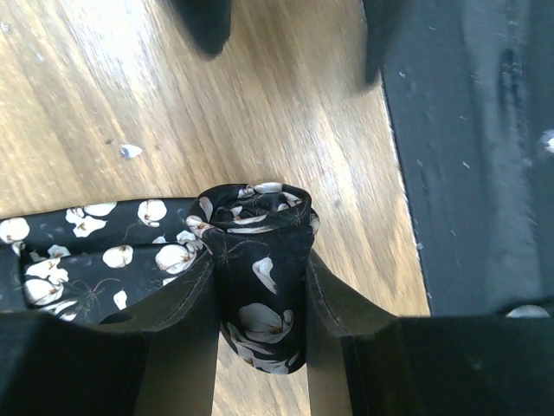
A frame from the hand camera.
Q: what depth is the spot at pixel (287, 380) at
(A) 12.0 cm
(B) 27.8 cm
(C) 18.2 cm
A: (C)
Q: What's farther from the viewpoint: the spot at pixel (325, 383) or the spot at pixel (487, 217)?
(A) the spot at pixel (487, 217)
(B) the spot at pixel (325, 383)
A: (A)
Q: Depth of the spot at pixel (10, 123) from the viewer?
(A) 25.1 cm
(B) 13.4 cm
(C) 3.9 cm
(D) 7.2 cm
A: (B)
